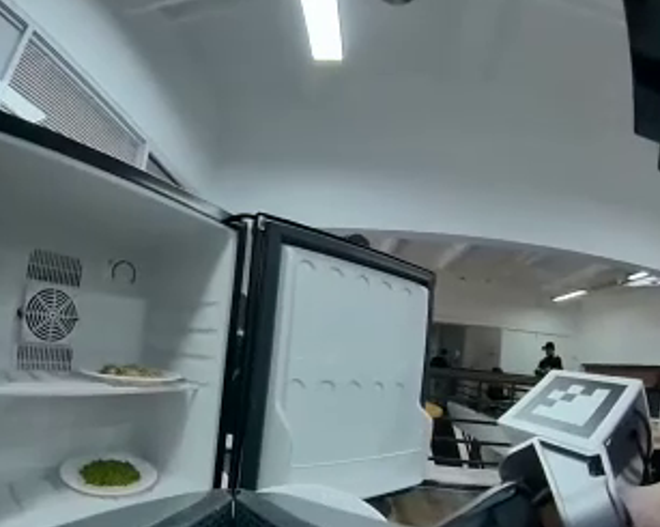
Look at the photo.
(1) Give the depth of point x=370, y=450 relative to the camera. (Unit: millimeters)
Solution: 508
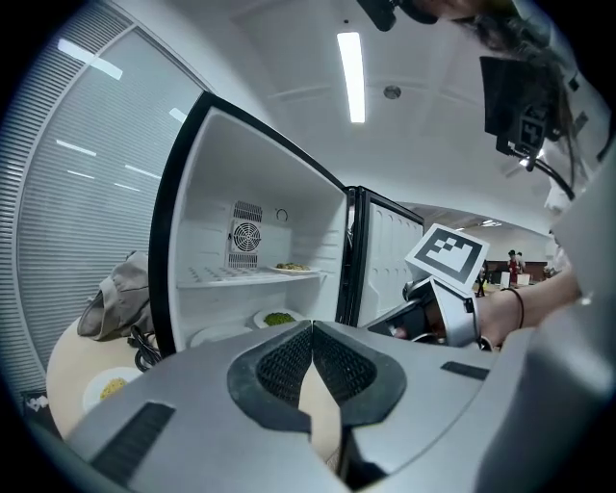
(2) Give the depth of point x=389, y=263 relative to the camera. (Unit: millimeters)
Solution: 448
